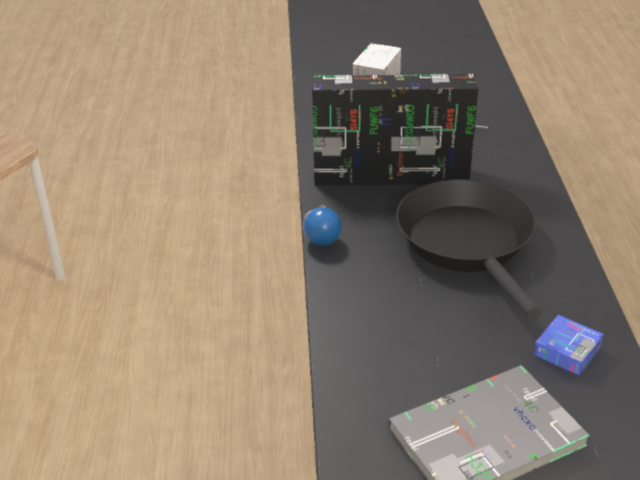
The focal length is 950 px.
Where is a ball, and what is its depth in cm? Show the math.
Position in the image: (322, 226)
Opposite edges: (322, 207), (322, 245)
Apparent span = 245 - 207 = 38 px
Physical span ~ 6.5 cm
Depth = focal length * physical span / apparent span = 950 * 6.5 / 38 = 162.5 cm
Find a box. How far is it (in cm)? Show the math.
Position in the image: (568, 344)
Opposite edges: (543, 333), (593, 355)
Apparent span = sqrt((593 - 543)**2 + (355 - 333)**2) = 55 px
Physical span ~ 7.9 cm
Depth = focal length * physical span / apparent span = 950 * 7.9 / 55 = 136.5 cm
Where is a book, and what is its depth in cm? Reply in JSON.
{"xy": [488, 430], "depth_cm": 129.5}
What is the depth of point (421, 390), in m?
1.385
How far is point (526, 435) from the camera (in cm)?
128.7
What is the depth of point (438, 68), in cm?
220.2
